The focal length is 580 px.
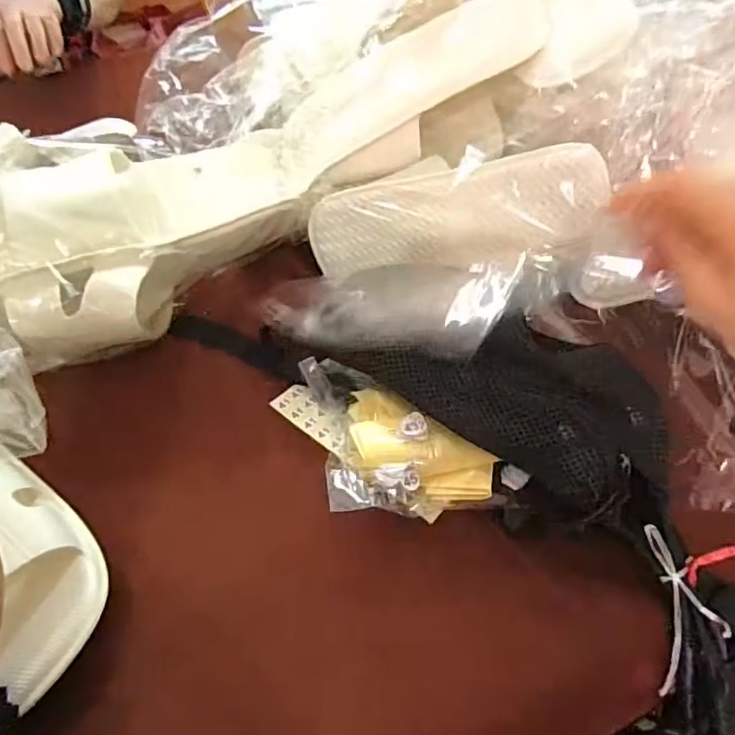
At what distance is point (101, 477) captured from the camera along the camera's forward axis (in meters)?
0.399

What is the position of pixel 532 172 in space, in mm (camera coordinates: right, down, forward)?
(123, -144, 446)

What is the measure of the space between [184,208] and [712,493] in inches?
18.21

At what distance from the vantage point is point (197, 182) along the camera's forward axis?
53.3 cm

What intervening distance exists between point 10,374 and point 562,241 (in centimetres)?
38.5

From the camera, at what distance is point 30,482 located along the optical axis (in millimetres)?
376

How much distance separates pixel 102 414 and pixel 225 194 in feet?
0.785

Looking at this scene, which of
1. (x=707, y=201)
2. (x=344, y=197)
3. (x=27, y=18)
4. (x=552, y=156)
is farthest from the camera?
(x=27, y=18)

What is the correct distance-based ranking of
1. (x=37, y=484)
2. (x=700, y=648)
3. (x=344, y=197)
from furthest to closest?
(x=344, y=197), (x=37, y=484), (x=700, y=648)

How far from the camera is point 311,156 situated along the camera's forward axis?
0.498 metres

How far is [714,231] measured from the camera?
28.2cm

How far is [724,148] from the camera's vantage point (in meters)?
0.405

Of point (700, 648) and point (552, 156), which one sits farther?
point (552, 156)

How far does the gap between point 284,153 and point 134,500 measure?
1.089 ft

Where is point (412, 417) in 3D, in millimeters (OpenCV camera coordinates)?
(31, 35, 398)

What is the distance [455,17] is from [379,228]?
16.9cm

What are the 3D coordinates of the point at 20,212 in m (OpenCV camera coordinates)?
(-0.259, -0.114, 0.439)

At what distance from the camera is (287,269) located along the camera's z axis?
1.835ft

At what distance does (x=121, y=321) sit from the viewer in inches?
16.68

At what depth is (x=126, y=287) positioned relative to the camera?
0.415 metres

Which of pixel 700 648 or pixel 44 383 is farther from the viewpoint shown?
pixel 44 383

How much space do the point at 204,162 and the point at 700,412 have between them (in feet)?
1.477
